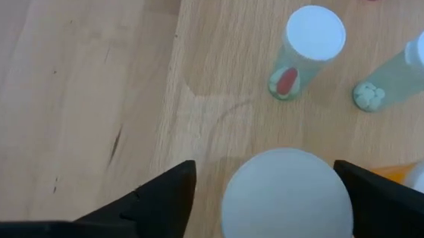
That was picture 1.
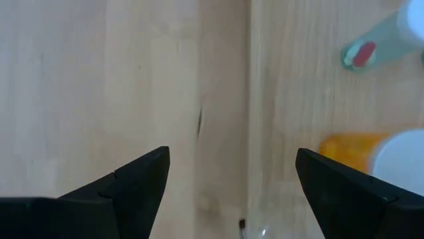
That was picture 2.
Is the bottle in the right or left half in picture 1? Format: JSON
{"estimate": "right"}
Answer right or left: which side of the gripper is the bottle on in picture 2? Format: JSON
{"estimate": "right"}
